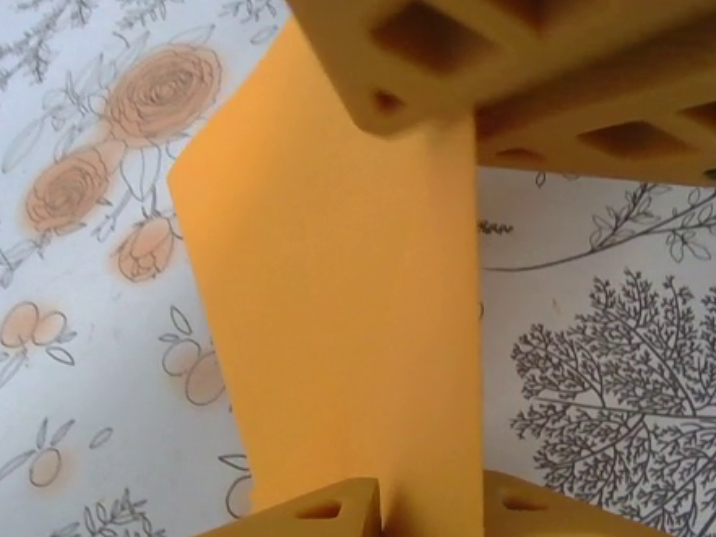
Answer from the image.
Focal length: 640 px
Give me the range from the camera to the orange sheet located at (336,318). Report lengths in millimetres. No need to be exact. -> 118 mm.
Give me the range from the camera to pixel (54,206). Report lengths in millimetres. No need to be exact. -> 194 mm.
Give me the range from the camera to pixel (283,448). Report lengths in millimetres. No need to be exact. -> 131 mm.
